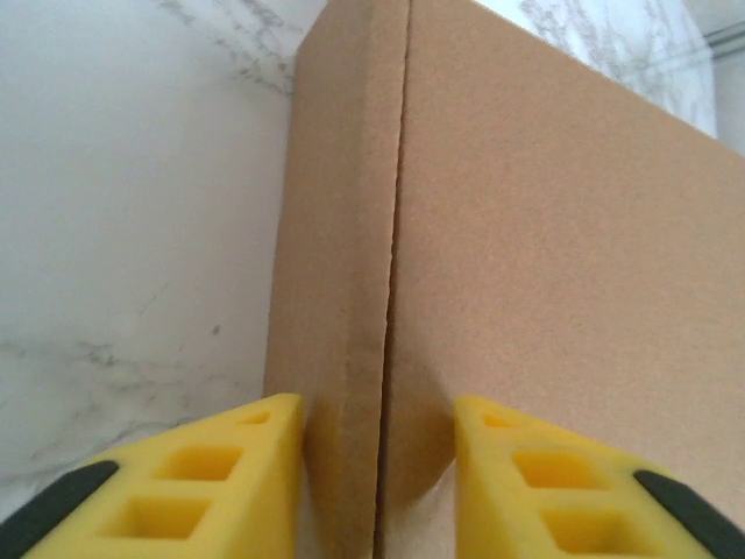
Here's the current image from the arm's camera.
Does the cardboard at column 565, row 233 appear on the left or right relative to the tool tip?
Answer: Right
How far away from the viewer does the cardboard at column 565, row 233 sit? Use millimeters.
Answer: About 118 millimeters
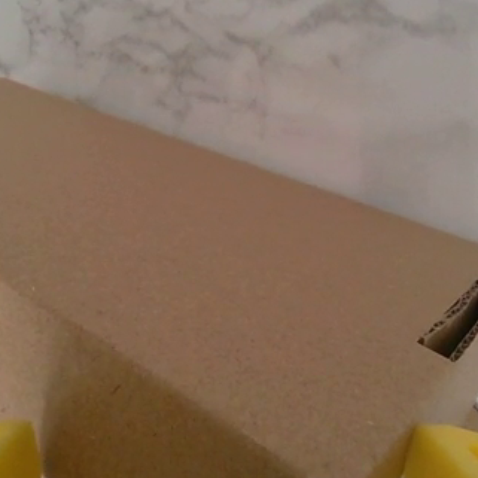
How far away from the viewer does the cardboard at column 224, row 340 sit? Use millimeters.
Answer: About 95 millimeters
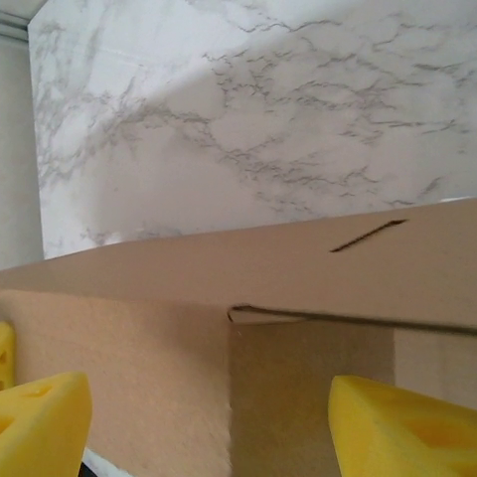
How far away from the viewer does the box at column 211, row 340 sit? Use millimeters.
Answer: About 90 millimeters
